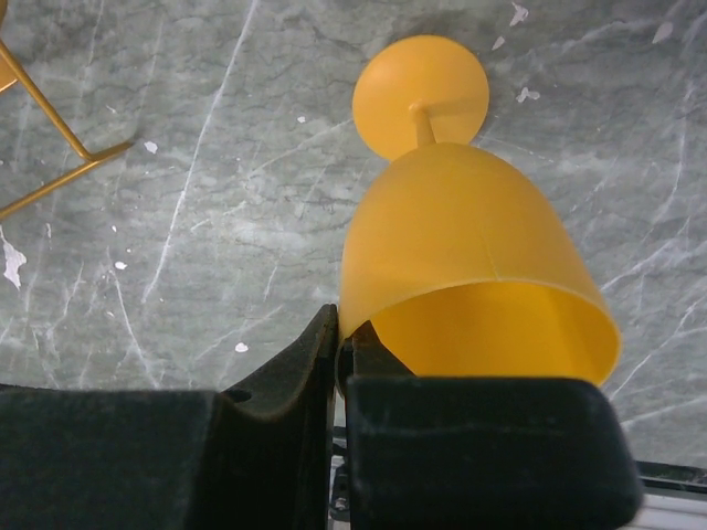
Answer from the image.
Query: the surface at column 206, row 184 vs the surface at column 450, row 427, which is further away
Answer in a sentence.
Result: Looking at the surface at column 206, row 184 and the surface at column 450, row 427, the one further back is the surface at column 206, row 184.
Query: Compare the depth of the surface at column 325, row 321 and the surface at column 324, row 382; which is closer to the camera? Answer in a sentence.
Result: Depth-wise, of the surface at column 325, row 321 and the surface at column 324, row 382, the nearer is the surface at column 324, row 382.
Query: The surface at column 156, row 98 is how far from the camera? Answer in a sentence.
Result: The depth of the surface at column 156, row 98 is 25.7 cm.
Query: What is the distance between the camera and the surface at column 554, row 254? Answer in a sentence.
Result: Relative to the camera, the surface at column 554, row 254 sits at a depth of 11.0 cm.
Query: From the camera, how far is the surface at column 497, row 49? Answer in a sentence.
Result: The depth at the surface at column 497, row 49 is 23.6 cm.
